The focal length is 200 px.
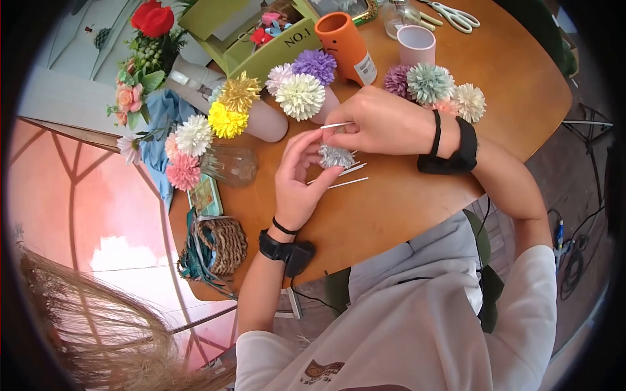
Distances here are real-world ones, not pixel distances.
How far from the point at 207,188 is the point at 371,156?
0.384m

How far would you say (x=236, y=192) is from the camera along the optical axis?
425 millimetres

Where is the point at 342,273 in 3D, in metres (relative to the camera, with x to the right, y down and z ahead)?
(0.092, 0.271, 0.612)

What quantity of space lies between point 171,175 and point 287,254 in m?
0.224

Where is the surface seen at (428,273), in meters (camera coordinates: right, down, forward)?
(0.287, 0.207, 0.414)

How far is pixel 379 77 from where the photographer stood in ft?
1.041

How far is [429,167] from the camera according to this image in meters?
0.224

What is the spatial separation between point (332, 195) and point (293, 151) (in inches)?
4.40

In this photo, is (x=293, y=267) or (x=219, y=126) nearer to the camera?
(x=219, y=126)

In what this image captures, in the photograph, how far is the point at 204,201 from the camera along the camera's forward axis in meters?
0.447

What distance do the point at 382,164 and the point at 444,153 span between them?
131 mm

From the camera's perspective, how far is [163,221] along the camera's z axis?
84.0 centimetres

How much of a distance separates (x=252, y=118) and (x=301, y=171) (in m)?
0.120

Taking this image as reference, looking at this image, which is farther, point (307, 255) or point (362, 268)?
point (362, 268)

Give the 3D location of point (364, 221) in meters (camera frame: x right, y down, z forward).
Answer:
(0.080, 0.048, 0.310)

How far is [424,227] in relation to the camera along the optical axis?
27.2 cm

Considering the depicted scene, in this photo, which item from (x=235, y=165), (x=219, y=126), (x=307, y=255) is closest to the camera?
(x=219, y=126)

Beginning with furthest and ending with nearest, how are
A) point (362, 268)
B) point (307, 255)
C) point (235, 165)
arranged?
1. point (362, 268)
2. point (235, 165)
3. point (307, 255)

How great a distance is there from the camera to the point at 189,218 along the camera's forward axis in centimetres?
37.9

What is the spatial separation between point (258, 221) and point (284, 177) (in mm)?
169

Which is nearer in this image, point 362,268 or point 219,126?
point 219,126

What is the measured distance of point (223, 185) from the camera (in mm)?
444

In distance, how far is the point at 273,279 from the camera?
32.3cm
